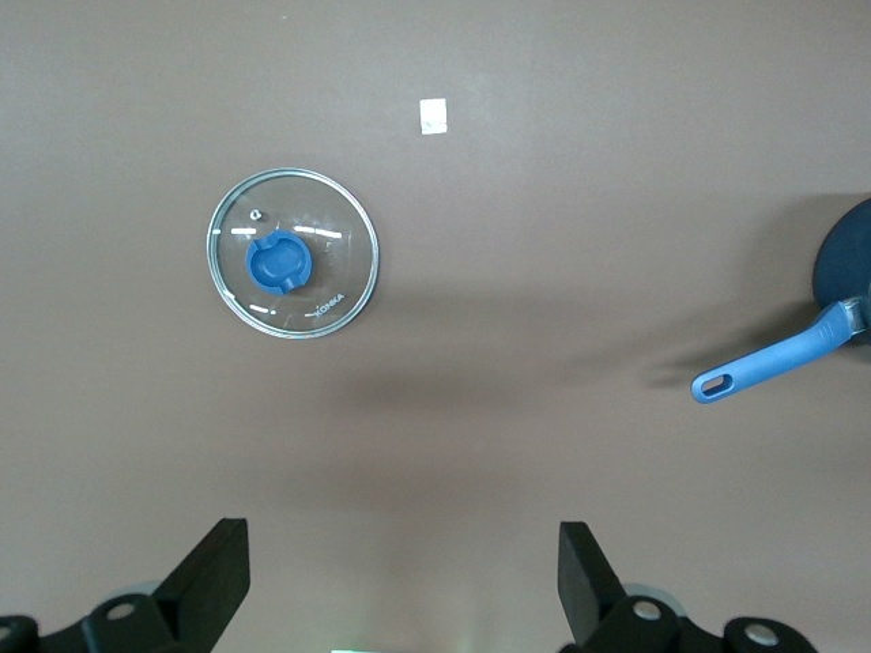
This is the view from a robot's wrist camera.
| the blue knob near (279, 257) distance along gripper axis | 33.6 centimetres |
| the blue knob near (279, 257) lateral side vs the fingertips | left |
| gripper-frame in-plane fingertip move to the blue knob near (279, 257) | left 13.9 centimetres / up 10.3 centimetres |
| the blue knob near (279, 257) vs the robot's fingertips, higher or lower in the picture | higher |
